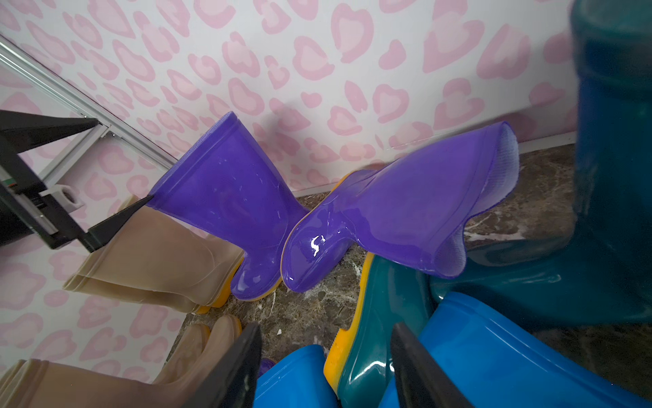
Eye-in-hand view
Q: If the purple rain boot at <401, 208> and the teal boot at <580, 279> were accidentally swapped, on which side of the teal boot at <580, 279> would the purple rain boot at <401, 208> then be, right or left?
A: right
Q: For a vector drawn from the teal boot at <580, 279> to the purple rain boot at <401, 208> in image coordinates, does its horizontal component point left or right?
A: left
